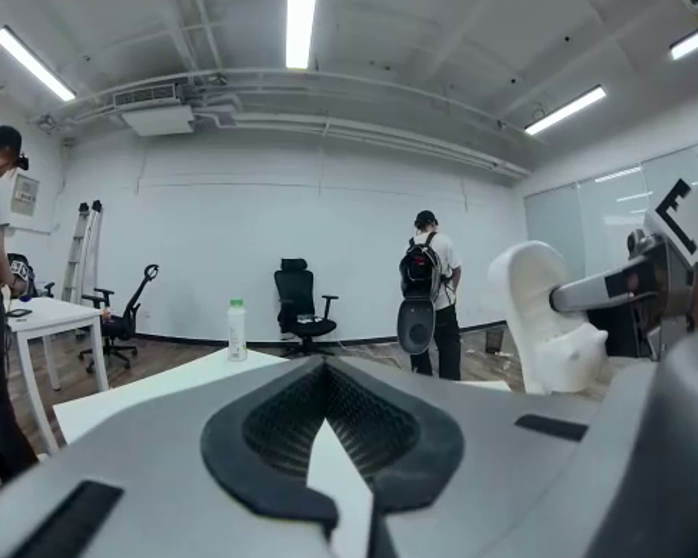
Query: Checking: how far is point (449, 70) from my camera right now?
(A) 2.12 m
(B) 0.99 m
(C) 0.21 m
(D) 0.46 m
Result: A
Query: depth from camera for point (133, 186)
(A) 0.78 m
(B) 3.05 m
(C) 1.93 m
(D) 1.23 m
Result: C
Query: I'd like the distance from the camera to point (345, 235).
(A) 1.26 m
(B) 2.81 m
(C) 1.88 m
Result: B
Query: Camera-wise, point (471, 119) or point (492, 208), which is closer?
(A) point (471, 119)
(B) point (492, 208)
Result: A
